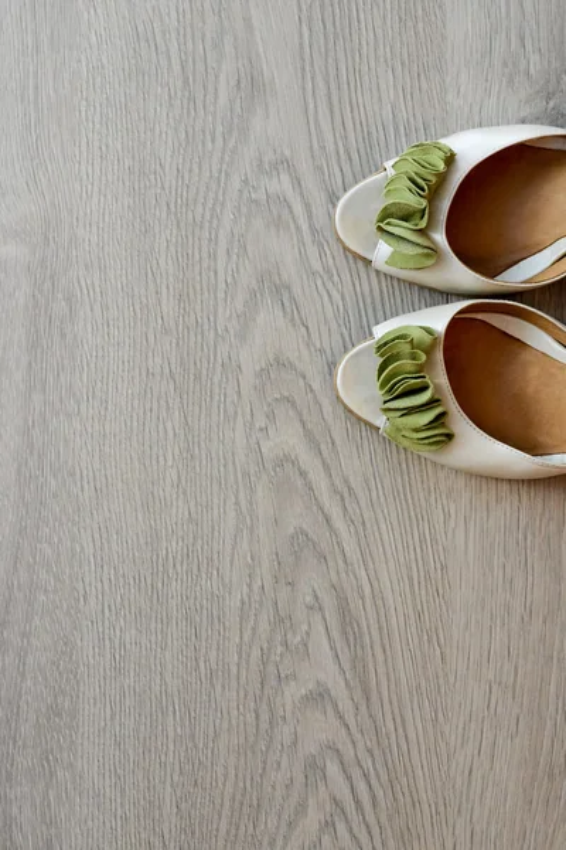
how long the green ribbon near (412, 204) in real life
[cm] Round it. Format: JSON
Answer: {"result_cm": 6}
